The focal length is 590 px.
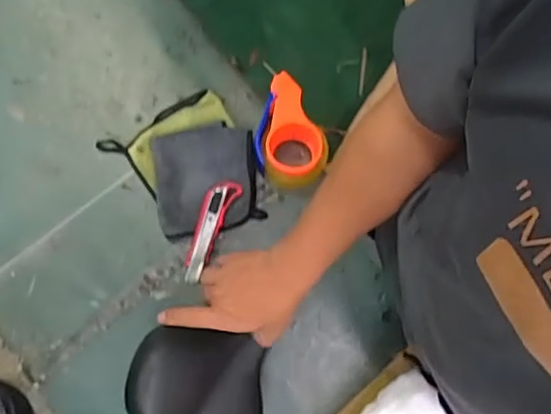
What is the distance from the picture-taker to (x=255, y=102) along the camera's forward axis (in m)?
0.917

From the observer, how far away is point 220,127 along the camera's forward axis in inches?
34.38

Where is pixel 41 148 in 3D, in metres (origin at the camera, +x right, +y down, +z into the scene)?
(-0.350, -0.090, 0.890)

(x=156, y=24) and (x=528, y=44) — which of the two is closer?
(x=528, y=44)

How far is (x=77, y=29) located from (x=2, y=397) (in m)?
0.531

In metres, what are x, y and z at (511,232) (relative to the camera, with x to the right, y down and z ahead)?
(0.121, 0.012, 0.304)

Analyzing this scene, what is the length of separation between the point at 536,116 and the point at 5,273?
0.781 metres

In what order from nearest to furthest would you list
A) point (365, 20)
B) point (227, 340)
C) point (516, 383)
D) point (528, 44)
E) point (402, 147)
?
point (528, 44), point (516, 383), point (402, 147), point (227, 340), point (365, 20)

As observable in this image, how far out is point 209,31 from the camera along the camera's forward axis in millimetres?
1638

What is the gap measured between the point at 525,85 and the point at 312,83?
4.813 feet

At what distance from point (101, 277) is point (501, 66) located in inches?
27.47

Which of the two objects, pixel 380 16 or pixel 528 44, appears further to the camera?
pixel 380 16

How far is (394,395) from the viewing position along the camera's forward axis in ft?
2.379

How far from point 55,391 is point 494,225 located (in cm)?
69.6

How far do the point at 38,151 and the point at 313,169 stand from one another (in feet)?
1.356

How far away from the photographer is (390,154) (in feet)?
1.756

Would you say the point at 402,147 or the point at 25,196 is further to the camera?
the point at 25,196

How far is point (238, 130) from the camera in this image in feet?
2.875

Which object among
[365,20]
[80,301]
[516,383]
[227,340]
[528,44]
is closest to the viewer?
[528,44]

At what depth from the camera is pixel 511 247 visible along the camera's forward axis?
30.8cm

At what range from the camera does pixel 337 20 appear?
5.660 ft

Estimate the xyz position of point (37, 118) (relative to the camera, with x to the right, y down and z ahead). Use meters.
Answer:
(-0.360, -0.137, 0.895)

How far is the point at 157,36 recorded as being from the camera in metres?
0.919
